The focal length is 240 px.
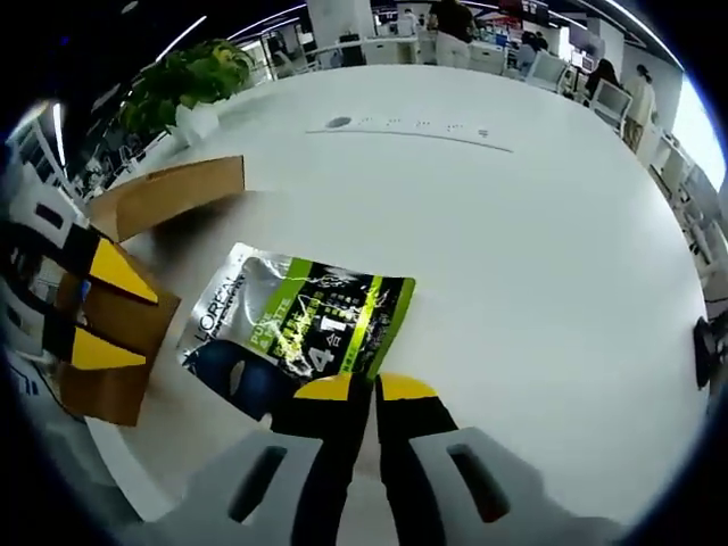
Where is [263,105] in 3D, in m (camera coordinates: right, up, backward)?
(-0.276, 0.445, -0.496)

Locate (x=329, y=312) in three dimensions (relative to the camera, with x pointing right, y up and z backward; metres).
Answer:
(-0.023, -0.028, -0.152)

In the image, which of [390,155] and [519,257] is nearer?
[519,257]

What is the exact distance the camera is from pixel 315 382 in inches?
3.62

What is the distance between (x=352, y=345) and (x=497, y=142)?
0.969ft

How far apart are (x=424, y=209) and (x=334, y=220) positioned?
0.076m

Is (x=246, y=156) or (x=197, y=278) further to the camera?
(x=246, y=156)

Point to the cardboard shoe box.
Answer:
[160, 200]

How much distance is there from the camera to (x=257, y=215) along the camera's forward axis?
0.726 feet

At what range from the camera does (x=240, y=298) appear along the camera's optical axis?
16.8cm

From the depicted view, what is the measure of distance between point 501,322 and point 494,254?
0.054m

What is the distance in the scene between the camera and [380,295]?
0.505 ft

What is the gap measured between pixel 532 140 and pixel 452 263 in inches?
10.71

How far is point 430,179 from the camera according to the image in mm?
214

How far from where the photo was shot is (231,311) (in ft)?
0.536

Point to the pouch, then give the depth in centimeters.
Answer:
(298,324), 15.0 centimeters

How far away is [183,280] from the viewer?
19.1cm

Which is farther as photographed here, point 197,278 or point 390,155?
point 390,155

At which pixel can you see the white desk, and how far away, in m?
(523, 250), 0.158 m

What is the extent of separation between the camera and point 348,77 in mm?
518
